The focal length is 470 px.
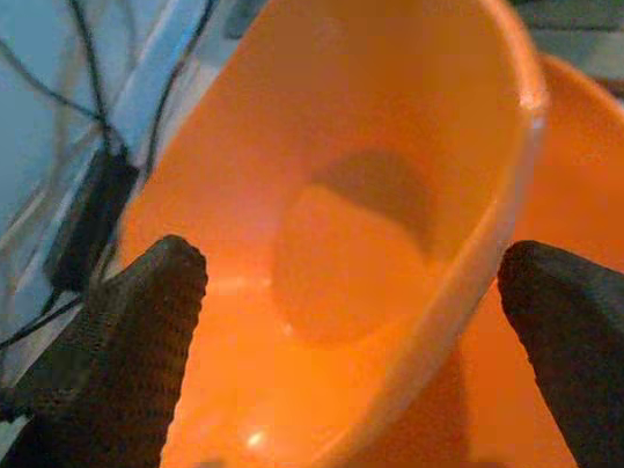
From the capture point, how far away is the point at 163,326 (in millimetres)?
84

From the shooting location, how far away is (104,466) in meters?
0.064

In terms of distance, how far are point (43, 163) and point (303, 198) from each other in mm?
326

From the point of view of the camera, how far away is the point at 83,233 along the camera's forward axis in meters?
0.419

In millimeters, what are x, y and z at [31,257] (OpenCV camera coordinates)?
(-272, 23, 452)

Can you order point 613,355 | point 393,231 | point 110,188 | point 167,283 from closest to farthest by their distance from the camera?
1. point 613,355
2. point 167,283
3. point 393,231
4. point 110,188

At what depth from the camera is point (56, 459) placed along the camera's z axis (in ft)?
0.187

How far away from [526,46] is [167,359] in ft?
0.308

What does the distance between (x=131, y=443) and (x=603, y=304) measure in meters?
0.074

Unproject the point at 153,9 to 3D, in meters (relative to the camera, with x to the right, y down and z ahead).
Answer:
(-0.149, -0.210, 0.432)

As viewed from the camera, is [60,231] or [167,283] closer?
[167,283]

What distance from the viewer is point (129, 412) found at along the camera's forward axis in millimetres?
70

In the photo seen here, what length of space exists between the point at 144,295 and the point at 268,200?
0.460ft

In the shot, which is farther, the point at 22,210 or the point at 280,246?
the point at 22,210

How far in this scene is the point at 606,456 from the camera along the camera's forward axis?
68mm

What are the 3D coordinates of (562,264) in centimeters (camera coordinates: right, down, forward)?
(4.5, 0.6, 8.3)

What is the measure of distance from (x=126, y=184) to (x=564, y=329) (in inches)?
16.35

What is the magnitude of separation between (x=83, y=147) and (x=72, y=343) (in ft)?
1.368

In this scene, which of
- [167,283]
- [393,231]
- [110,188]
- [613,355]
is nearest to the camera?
[613,355]

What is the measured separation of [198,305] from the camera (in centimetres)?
10.3

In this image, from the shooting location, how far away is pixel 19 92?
38.7 centimetres

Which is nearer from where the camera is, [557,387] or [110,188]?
[557,387]

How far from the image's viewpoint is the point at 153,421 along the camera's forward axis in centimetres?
7.7
